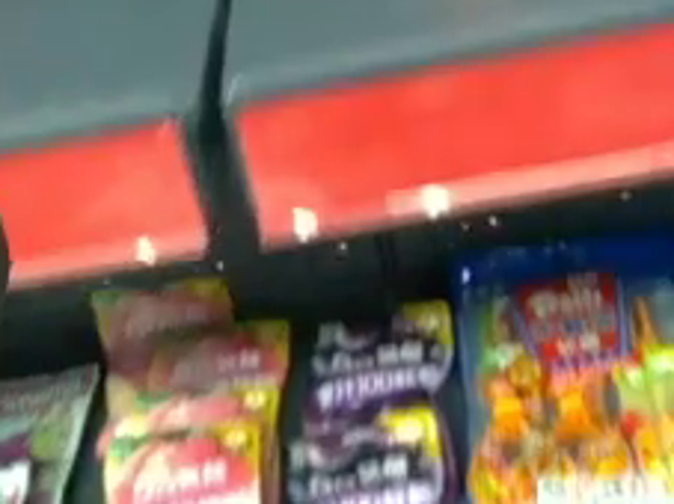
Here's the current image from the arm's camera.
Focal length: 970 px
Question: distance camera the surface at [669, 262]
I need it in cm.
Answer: 69.7 cm.

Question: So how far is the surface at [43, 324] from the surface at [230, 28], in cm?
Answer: 54.4 cm.

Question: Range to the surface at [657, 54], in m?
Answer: 0.275 m.

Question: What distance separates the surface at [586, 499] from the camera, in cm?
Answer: 58.1 cm.

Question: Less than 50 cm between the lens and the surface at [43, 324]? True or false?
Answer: False.

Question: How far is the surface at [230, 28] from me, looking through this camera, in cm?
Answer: 32.2 cm.

